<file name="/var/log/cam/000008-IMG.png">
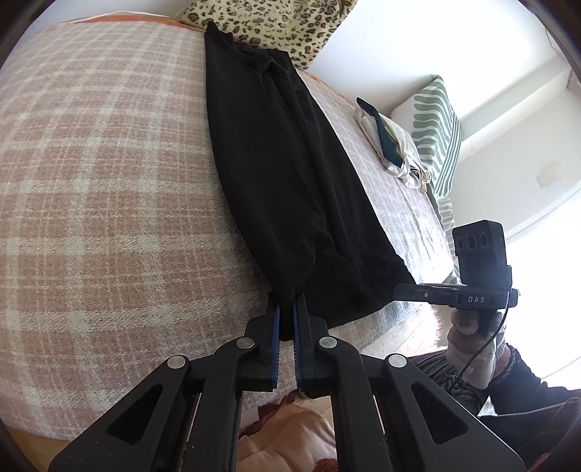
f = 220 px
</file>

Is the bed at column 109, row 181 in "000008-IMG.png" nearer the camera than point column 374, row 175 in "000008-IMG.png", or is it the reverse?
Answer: The bed at column 109, row 181 in "000008-IMG.png"
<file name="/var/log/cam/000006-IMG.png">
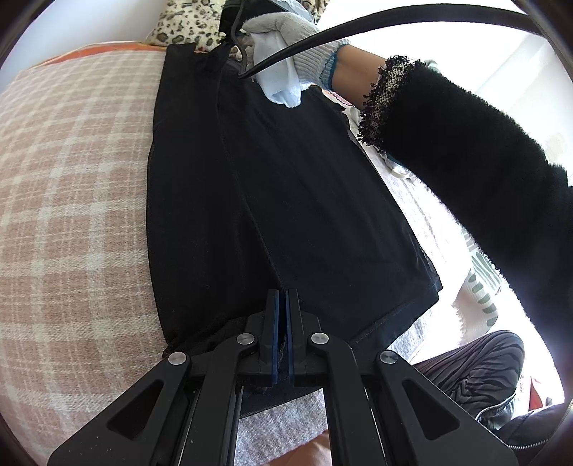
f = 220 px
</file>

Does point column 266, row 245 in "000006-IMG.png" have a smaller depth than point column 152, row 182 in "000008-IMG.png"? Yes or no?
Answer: No
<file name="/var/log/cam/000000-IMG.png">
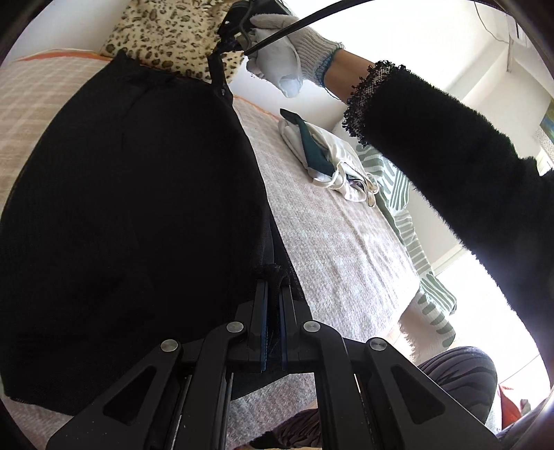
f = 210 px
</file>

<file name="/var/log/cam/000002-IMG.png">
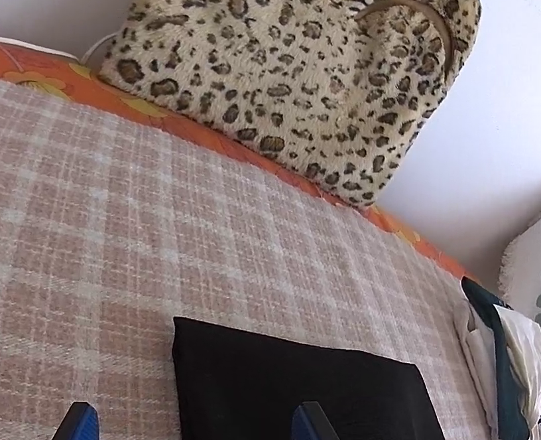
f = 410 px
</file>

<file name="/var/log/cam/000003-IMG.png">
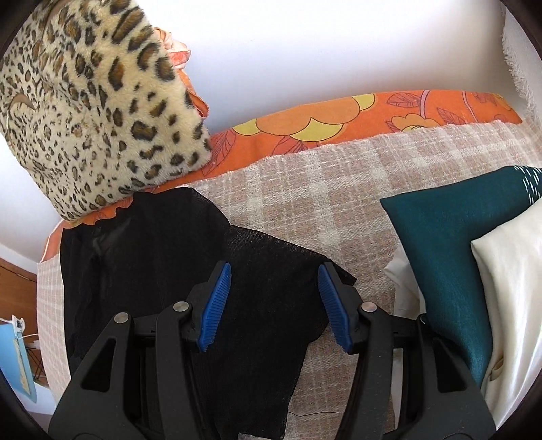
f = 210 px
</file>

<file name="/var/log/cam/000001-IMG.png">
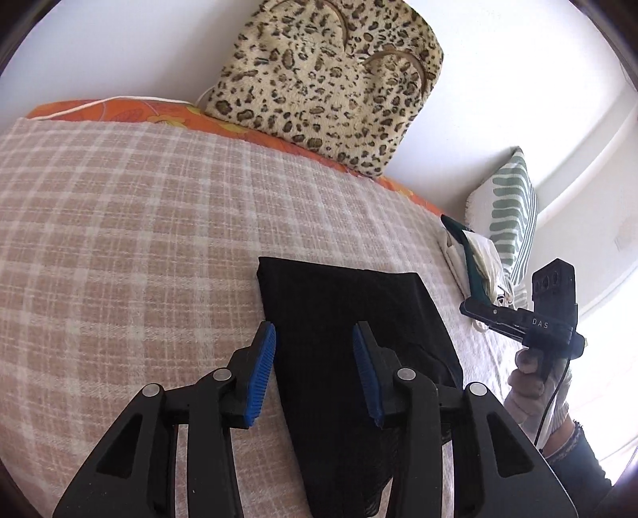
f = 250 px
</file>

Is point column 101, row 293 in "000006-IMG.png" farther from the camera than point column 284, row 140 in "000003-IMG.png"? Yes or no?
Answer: No
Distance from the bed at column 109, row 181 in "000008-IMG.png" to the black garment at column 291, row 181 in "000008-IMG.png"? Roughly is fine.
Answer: 14 cm
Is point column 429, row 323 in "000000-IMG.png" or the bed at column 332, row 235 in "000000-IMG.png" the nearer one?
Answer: The bed at column 332, row 235 in "000000-IMG.png"
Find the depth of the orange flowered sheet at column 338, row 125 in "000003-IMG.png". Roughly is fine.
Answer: 18 cm
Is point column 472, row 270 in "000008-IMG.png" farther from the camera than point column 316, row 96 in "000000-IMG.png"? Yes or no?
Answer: No
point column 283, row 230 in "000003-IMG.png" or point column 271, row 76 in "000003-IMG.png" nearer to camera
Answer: Point column 283, row 230 in "000003-IMG.png"
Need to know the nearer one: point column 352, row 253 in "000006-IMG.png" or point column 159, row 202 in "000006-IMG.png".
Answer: Point column 159, row 202 in "000006-IMG.png"
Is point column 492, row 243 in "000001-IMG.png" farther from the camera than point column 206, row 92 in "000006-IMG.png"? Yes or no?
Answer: Yes
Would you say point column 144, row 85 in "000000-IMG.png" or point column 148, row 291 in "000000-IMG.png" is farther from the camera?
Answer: Point column 144, row 85 in "000000-IMG.png"
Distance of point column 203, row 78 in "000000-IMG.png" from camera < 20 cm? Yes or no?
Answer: No
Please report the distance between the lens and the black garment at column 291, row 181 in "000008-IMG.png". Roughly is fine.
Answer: 19 cm
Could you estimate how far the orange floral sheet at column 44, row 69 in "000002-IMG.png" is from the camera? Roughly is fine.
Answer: 33 cm
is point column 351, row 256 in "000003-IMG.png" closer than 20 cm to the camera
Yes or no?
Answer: Yes
